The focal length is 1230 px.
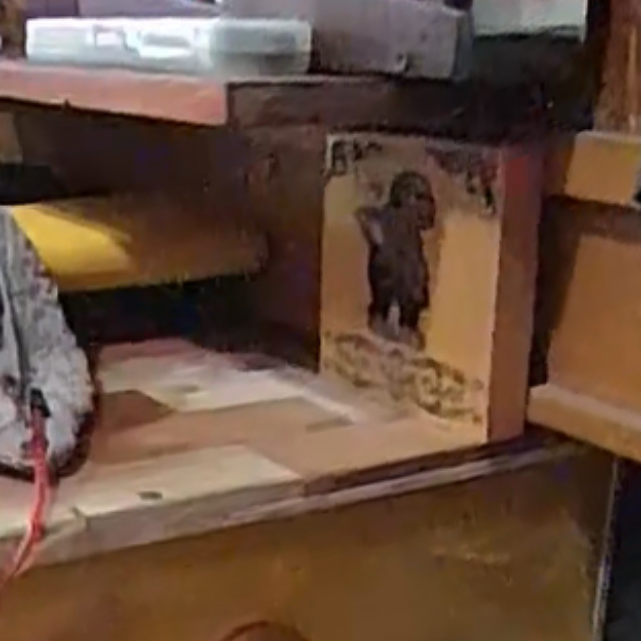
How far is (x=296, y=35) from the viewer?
1.357 feet

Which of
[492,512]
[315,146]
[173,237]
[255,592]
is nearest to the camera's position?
[255,592]

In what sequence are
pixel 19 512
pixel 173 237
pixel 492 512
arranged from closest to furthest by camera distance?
1. pixel 19 512
2. pixel 492 512
3. pixel 173 237

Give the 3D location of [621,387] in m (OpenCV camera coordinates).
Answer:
(0.099, 0.023, 0.415)

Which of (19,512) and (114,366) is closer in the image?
(19,512)

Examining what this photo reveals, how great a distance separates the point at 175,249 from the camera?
544mm

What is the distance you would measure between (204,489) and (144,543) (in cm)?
2.5

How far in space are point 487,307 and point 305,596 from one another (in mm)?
114

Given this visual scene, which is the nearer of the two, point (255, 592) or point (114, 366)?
point (255, 592)

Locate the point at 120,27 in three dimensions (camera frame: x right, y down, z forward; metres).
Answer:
(-0.073, -0.106, 0.456)

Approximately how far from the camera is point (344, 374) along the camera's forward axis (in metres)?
0.48

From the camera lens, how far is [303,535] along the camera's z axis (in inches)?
15.43

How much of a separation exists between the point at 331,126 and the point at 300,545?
16.7cm

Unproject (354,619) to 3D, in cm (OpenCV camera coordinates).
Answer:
(1.2, 10.5, 42.5)

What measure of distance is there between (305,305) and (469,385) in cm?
15.5

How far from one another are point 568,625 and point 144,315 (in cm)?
23.8

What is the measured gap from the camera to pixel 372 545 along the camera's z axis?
411 millimetres

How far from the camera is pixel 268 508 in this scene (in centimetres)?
37.9

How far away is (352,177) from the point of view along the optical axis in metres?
0.47

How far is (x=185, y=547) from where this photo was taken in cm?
36.8

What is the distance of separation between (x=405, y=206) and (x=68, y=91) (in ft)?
0.46

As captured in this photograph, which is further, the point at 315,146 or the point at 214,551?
the point at 315,146

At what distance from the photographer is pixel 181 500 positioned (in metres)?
0.36
